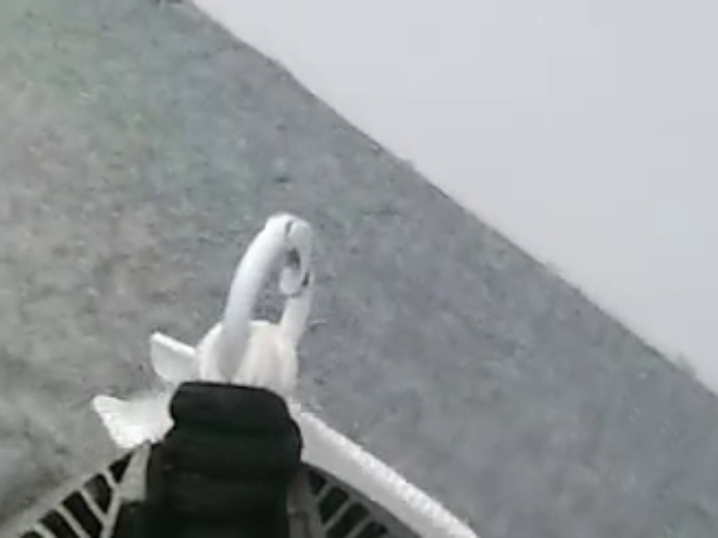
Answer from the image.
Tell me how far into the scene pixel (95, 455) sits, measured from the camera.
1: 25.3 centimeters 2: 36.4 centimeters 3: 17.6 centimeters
2

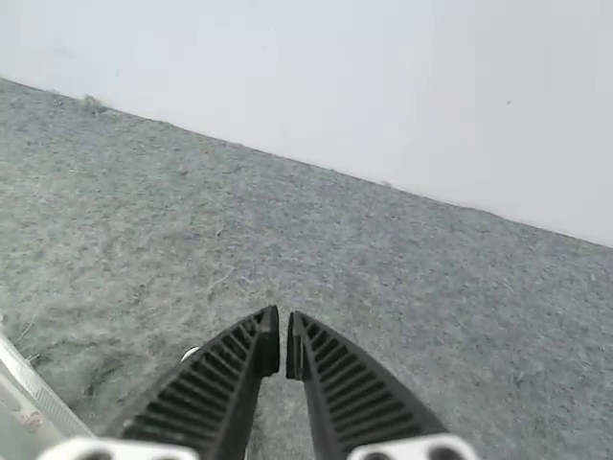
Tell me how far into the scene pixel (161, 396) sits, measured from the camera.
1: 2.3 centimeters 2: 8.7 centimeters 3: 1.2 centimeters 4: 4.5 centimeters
2

